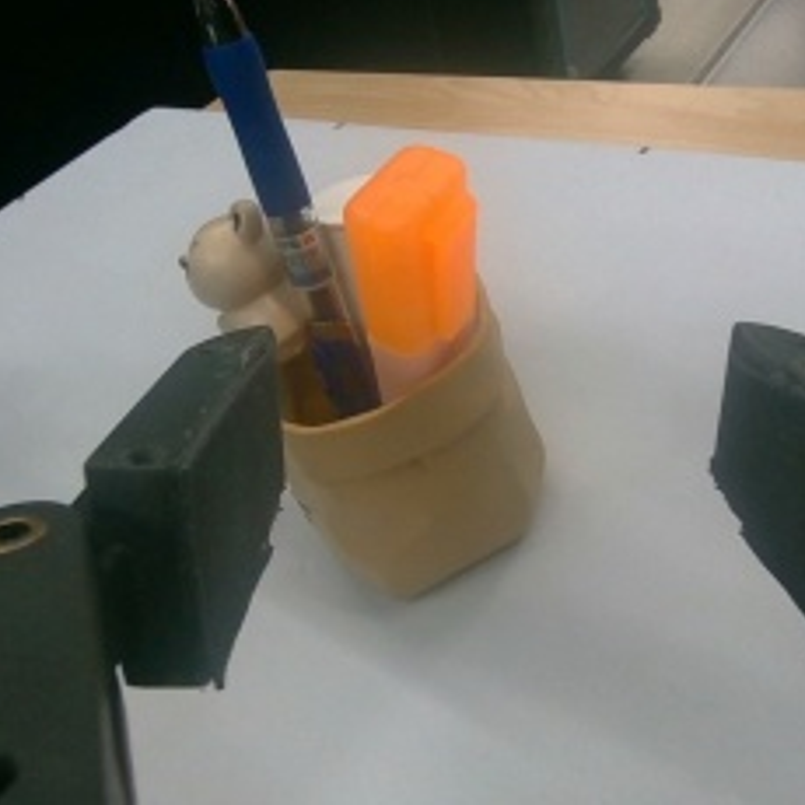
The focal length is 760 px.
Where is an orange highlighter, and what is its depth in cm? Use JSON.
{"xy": [414, 211], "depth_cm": 14.1}
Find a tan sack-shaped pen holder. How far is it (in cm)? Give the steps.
Position in the image: (414, 477)
Endpoints: (326, 535), (521, 399)
Size in pixels = sqrt((521 - 326)^2 + (535 - 399)^2) = 238 px
Actual size: about 6.1 cm
Depth = focal length * actual size / size in pixels = 760 * 6.1 / 238 = 19.5 cm
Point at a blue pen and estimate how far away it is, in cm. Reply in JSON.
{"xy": [232, 57], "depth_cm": 15.7}
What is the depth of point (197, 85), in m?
0.978
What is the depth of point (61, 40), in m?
0.840
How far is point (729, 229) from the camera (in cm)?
30.2
